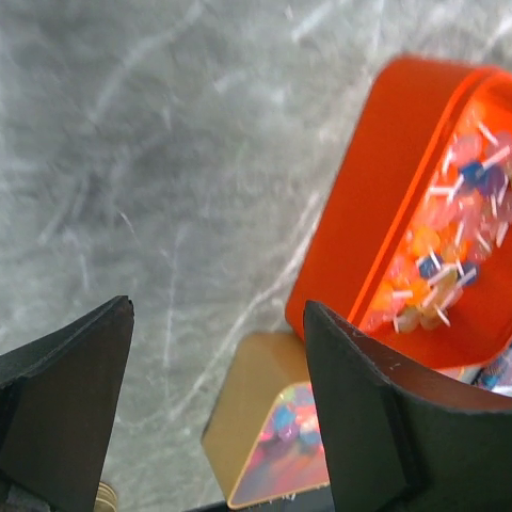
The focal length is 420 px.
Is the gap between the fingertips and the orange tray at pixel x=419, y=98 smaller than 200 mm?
Yes.
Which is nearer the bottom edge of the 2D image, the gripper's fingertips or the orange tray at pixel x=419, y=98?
The gripper's fingertips.
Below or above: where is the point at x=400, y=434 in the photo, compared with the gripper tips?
Below.
